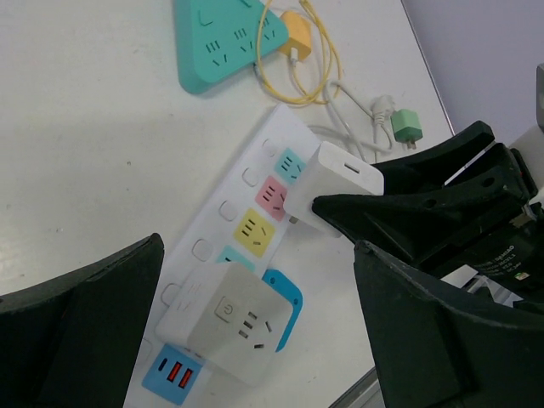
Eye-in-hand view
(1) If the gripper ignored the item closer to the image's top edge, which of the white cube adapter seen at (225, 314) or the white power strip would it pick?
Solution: The white cube adapter
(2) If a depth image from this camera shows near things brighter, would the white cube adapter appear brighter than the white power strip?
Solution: Yes
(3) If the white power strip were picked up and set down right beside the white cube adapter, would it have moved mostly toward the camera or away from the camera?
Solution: Toward the camera
